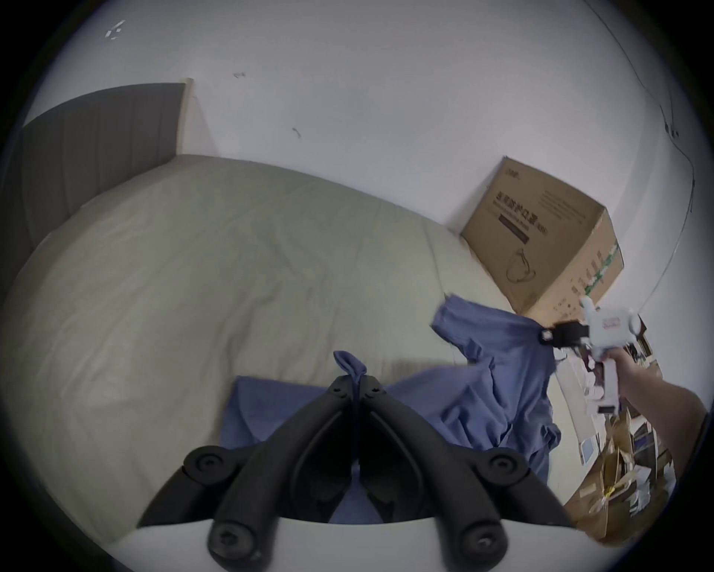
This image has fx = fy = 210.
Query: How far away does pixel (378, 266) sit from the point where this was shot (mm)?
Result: 451
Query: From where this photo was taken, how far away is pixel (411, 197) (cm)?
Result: 91.7
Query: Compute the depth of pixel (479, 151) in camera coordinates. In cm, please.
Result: 74.5
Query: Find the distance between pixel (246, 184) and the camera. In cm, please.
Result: 54.2
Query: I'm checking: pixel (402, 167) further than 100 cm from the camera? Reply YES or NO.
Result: NO
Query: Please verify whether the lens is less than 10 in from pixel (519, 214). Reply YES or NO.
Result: NO
